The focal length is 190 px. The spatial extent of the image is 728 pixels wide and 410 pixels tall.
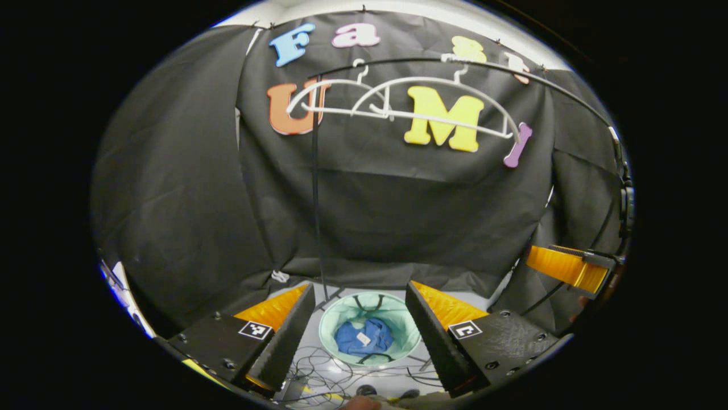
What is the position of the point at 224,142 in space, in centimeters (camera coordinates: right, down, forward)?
(-65.1, -35.5, 61.3)

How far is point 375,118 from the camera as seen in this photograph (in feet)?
2.05

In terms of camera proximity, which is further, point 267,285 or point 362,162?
point 267,285

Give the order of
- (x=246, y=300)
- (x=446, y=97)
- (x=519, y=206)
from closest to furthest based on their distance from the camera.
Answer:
1. (x=446, y=97)
2. (x=519, y=206)
3. (x=246, y=300)

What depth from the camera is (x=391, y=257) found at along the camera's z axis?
1.03m

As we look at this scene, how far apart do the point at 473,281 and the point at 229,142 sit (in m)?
1.73

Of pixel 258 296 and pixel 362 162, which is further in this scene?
pixel 258 296

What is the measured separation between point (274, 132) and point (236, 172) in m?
0.29

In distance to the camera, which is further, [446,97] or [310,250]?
[310,250]

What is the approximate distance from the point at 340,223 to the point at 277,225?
39.6 centimetres

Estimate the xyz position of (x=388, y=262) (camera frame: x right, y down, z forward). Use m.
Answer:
(0.150, 0.365, 1.053)

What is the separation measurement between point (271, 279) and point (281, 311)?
1219 millimetres

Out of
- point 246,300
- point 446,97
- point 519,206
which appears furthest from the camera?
point 246,300

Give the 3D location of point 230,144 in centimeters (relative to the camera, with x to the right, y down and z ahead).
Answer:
(-63.7, -35.1, 64.2)

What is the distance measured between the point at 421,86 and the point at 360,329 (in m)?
1.18

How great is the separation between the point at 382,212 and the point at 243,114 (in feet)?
2.91

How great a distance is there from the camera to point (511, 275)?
2.843ft

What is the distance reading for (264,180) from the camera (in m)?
0.83

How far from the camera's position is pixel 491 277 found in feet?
3.05

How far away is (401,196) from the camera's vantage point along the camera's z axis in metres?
0.79

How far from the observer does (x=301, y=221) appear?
968mm

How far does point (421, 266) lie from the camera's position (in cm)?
108.9

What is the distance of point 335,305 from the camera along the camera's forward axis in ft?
1.83
